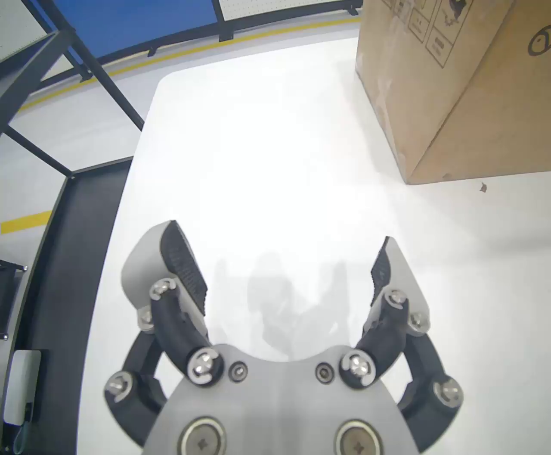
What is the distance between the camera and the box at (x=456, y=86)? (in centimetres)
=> 12.8 cm
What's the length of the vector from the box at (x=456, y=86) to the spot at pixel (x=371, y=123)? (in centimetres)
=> 14.3 cm
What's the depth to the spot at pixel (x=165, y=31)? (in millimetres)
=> 1673 mm
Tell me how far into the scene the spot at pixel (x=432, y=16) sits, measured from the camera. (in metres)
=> 0.134 m
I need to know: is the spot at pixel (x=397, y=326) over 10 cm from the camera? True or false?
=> False
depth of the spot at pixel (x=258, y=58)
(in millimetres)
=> 368 mm
